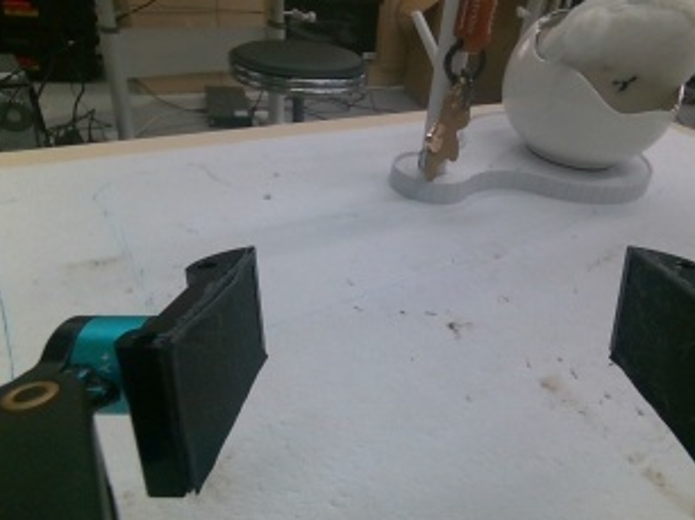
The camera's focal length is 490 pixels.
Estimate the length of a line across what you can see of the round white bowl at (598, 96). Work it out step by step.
Actual span: about 12.2 cm
Edge pixels: (508, 67), (649, 144)
Span in pixels = sqrt((649 - 508)^2 + (144 - 67)^2) = 161 px
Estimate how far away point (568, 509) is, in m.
0.164
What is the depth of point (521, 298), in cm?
26.0
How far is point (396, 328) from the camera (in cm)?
22.8
